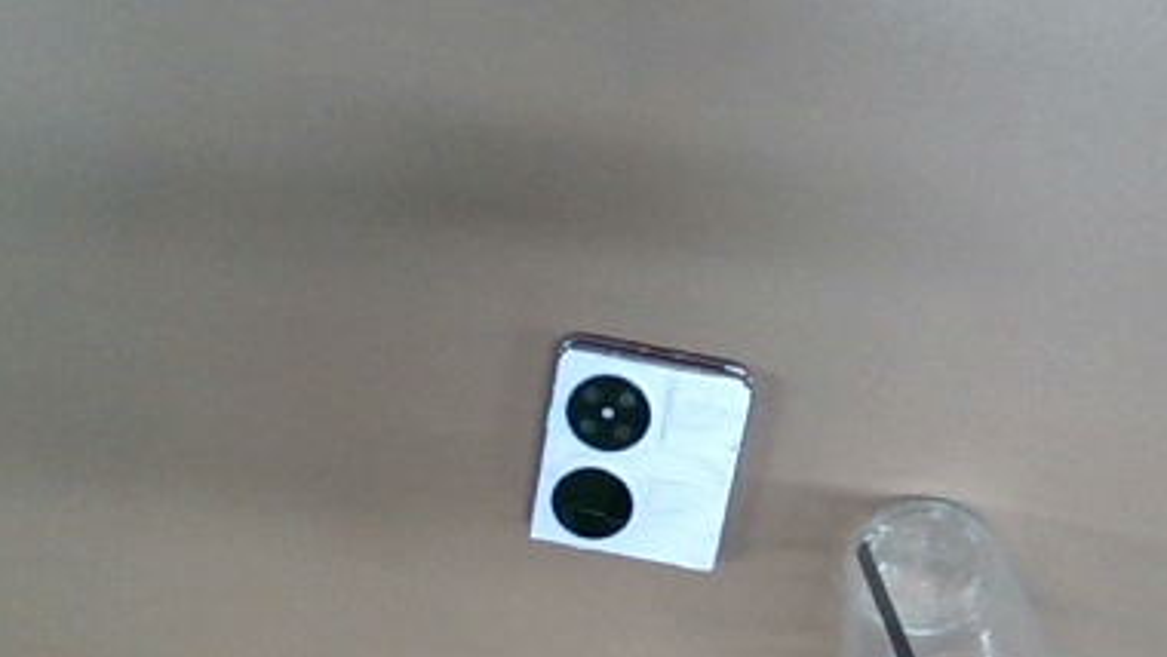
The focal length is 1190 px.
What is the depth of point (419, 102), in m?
0.420
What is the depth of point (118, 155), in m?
0.430
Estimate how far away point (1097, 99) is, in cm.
41.3
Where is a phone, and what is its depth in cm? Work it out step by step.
Location: (646, 422)
Opposite edges: (546, 434), (736, 468)
Apparent size = √((736 - 546)² + (468 - 434)²) = 193 px
True size ≈ 7.3 cm
Distance = focal length × true size / apparent size = 1190 × 7.3 / 193 = 45.0 cm
